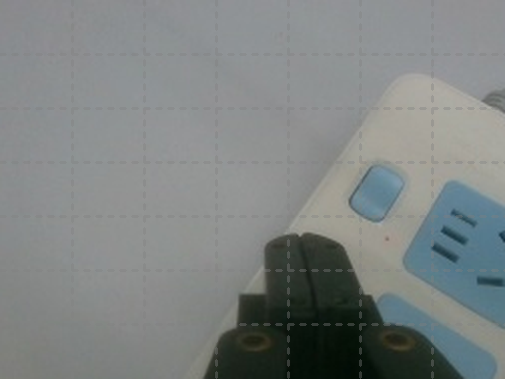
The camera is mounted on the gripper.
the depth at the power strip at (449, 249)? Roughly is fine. 12 centimeters
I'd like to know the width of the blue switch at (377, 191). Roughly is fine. 1 centimeter
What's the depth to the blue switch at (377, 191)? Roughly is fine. 13 centimeters
